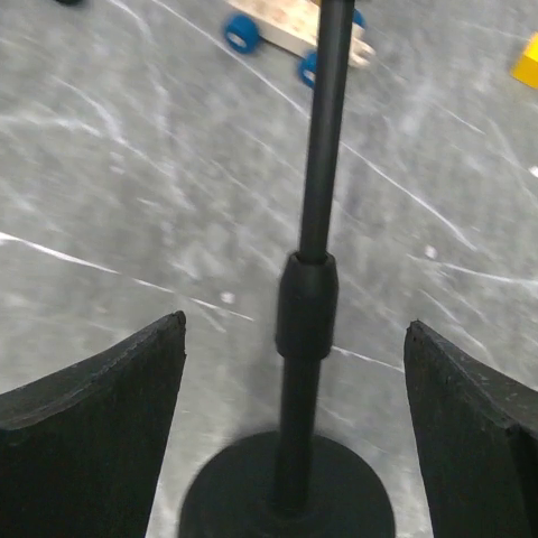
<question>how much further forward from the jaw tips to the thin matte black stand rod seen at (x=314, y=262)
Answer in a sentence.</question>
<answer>Moving straight along its axis, the tool tip reaches the level of the thin matte black stand rod seen at (x=314, y=262) after 3.1 cm.</answer>
